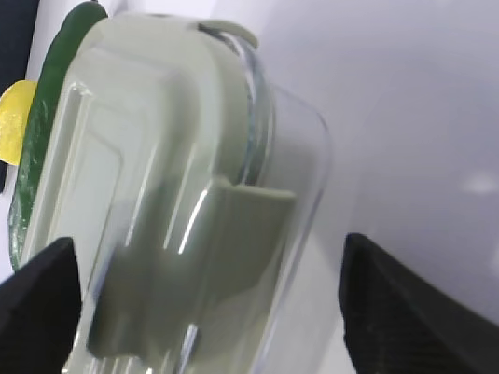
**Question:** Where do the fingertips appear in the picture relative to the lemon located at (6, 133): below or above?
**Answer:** In the picture, the fingertips are below the lemon located at (6, 133).

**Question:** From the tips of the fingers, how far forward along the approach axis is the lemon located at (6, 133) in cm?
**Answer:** Looks like 20.6 cm.

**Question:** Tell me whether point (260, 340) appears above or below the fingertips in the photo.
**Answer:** Point (260, 340) appears below the fingertips in the photo.

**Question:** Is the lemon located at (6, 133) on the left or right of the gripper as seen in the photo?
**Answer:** Confirmed: left.

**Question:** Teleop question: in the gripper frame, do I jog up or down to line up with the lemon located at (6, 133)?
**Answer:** The gripper should go down.

